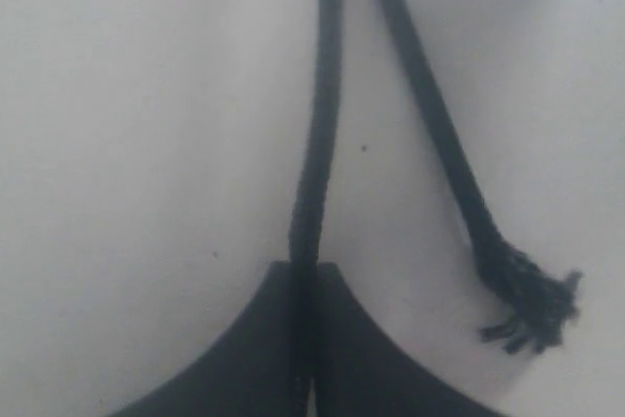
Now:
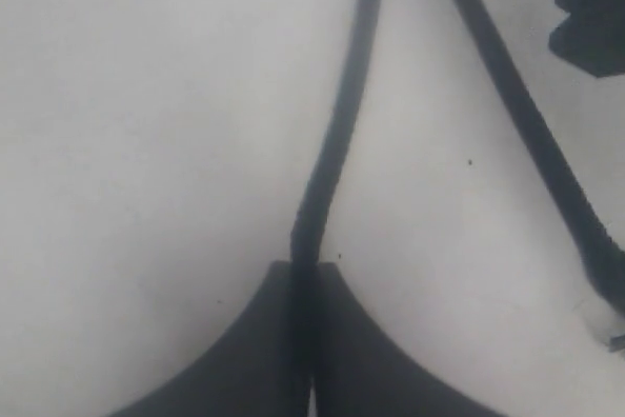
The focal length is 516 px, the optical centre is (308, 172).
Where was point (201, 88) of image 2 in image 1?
[45, 55]
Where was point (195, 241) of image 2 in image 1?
[33, 241]
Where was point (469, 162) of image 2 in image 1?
[364, 149]
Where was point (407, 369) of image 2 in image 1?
on the gripper
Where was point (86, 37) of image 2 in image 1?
out of view
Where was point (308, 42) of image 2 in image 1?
[183, 7]
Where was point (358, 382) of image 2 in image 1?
on the gripper
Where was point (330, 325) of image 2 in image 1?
on the gripper
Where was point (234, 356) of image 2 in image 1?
on the gripper
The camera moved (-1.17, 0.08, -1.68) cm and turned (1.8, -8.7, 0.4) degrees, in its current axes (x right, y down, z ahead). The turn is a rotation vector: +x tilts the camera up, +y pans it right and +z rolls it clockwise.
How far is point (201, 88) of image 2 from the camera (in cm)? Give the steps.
Same point in image 1: (45, 55)
Lens distortion: small
Corrected for the turn = (45, 55) rotated by (-1.8, 8.7, -0.4) degrees = (138, 80)
Disparity in x = 138 - 201 = -63 px
Pixels from centre = 138 - 308 = -170 px
Depth = (focal length * move right - pixels from centre * move ahead) / disparity = (516 * (-1.17) - (-170) * (-1.68)) / (-63) = (-603.72 - 285.6) / (-63) = -889.32 / (-63) = 14.1 cm
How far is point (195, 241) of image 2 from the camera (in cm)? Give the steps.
Same point in image 1: (33, 241)
Lens distortion: small
Corrected for the turn = (33, 241) rotated by (-1.8, 8.7, -0.4) degrees = (126, 254)
Disparity in x = 126 - 195 = -69 px
Pixels from centre = 126 - 308 = -182 px
Depth = (focal length * move right - pixels from centre * move ahead) / disparity = (516 * (-1.17) - (-182) * (-1.68)) / (-69) = (-603.72 - 305.76) / (-69) = -909.48 / (-69) = 13.2 cm
